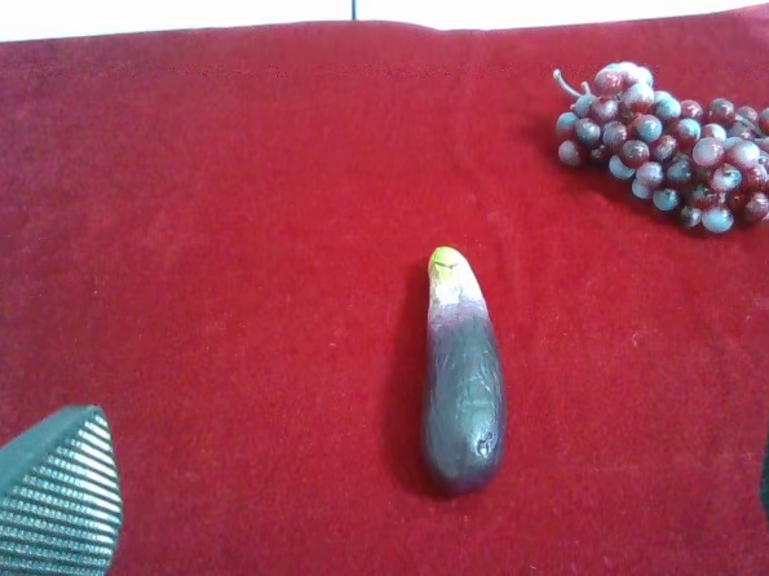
How far should the hand move laterally to line up with the eggplant? A rough figure will do.
=> right 2 centimetres
What forward distance along the gripper's pointing direction separates the fingertips from the eggplant? A rough figure will do.
=> 22 centimetres
